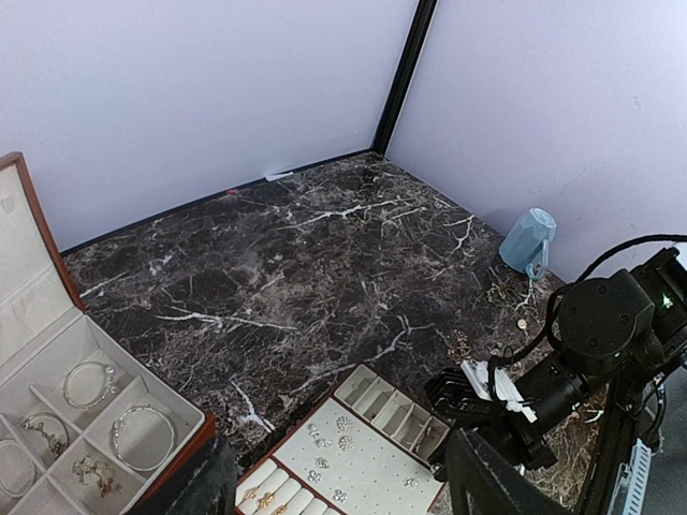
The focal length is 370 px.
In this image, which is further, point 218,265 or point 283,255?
point 283,255

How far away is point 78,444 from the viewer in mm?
238

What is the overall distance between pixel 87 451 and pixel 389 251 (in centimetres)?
50.2

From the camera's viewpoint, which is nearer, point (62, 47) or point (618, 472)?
point (62, 47)

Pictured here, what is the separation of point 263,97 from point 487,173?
20.45 inches

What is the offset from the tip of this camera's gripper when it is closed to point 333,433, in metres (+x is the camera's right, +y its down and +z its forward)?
(-0.004, 0.114, 0.235)

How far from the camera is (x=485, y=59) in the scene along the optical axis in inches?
26.49

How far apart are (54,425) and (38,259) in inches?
6.44

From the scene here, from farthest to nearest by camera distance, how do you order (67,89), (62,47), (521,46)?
1. (521,46)
2. (67,89)
3. (62,47)

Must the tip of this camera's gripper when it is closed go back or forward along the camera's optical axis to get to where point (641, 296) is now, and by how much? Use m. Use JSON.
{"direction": "forward", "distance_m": 0.095}

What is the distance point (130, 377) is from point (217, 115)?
0.407 m

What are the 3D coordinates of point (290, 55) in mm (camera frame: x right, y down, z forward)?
(-75, -349, 561)

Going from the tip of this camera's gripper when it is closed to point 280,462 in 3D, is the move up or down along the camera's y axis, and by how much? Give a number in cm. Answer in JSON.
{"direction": "down", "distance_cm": 12.9}

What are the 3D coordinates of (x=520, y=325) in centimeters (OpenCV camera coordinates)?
(30.0, 10.7, 53.8)

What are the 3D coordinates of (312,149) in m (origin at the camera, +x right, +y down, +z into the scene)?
(-0.046, -0.235, 0.765)

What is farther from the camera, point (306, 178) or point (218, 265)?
point (306, 178)

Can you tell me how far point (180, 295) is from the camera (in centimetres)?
43.2

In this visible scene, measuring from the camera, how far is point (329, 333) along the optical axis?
1.467 ft

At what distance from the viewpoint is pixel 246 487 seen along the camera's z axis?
269 millimetres

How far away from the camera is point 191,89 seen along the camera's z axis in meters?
0.470

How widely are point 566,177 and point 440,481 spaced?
0.643 metres

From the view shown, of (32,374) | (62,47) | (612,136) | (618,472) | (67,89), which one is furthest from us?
(612,136)

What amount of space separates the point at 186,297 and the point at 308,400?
197mm

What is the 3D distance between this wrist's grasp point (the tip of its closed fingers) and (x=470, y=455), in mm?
36

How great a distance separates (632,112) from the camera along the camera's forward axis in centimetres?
50.1

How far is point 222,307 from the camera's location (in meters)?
0.437

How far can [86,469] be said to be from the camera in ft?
0.797
